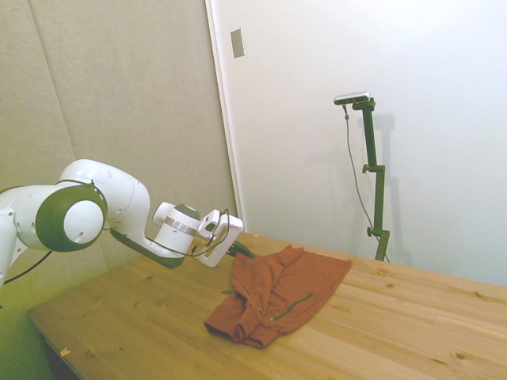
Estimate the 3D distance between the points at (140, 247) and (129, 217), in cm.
10.7
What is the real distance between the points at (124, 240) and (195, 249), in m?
0.333
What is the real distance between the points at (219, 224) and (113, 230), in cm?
32.5
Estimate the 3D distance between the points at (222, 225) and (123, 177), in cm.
36.1
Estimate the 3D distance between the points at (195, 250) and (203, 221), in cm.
12.2
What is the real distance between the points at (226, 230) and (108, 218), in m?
0.384
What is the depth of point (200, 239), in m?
0.945
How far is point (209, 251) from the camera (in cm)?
100.3
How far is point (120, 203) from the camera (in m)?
0.640
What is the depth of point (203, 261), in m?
1.019
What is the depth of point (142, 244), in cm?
75.0
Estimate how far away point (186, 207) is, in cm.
86.1
